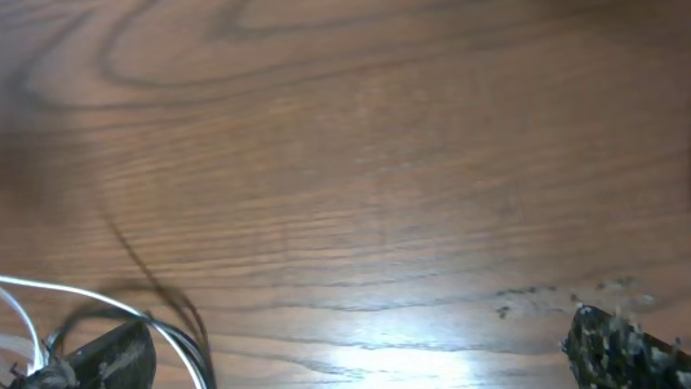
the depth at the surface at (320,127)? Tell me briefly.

Estimated at 267 mm.

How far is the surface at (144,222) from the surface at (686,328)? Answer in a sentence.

I get 349 mm.

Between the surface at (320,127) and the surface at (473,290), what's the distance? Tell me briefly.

About 137 mm.

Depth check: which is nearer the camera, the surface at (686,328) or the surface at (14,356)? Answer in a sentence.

Pretty sure it's the surface at (686,328).

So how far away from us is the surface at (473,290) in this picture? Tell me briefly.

247 mm or so.

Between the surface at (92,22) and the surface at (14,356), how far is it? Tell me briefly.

298 mm or so.

